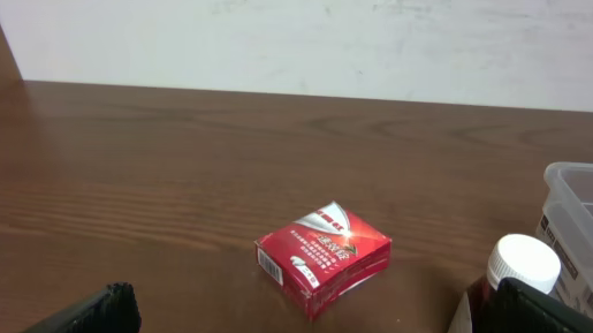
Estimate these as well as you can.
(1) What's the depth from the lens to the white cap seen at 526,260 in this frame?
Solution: 17.9 centimetres, roughly.
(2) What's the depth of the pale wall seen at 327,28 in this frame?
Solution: 57.6 centimetres, roughly.
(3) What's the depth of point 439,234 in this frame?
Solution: 35.1 centimetres, roughly.
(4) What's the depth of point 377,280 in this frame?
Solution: 30.5 centimetres, roughly.
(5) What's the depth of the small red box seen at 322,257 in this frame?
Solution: 27.7 centimetres, roughly.
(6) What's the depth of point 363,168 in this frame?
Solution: 44.4 centimetres, roughly.
